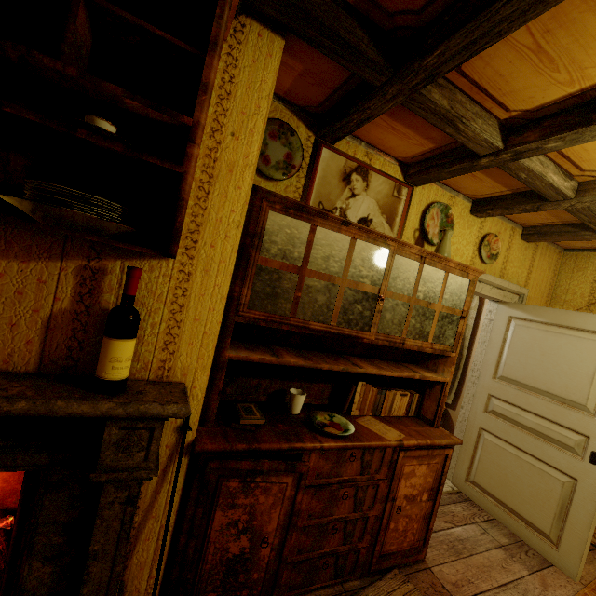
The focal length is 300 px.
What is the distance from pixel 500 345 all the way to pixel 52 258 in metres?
3.71

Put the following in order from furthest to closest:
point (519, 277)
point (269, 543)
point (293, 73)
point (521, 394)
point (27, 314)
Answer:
1. point (519, 277)
2. point (521, 394)
3. point (293, 73)
4. point (269, 543)
5. point (27, 314)

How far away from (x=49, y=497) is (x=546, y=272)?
4567mm

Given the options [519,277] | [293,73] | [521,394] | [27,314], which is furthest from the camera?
[519,277]

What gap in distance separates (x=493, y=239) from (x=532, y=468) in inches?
84.4

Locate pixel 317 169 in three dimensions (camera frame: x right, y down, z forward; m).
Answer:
(0.13, -0.89, 2.06)

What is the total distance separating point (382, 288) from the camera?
5.90 feet

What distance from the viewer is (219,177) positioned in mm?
1295

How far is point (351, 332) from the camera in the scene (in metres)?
1.76

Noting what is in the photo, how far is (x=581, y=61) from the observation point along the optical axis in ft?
3.98

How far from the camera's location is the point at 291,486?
5.05 ft

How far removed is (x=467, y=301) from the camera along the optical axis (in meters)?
2.23

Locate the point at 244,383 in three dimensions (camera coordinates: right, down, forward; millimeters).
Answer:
(-352, 560, 1960)

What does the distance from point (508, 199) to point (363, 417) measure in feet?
7.02

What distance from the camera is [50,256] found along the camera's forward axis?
109 centimetres

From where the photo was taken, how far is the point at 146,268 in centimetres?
122

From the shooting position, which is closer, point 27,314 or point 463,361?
point 27,314

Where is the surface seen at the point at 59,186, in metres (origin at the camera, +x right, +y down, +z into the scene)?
(-0.68, -0.31, 0.84)

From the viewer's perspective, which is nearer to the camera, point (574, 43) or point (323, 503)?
point (574, 43)

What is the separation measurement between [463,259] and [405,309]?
1.27 meters

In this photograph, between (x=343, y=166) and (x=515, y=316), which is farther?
(x=515, y=316)

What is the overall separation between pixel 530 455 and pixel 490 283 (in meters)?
1.63

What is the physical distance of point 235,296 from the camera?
150 centimetres
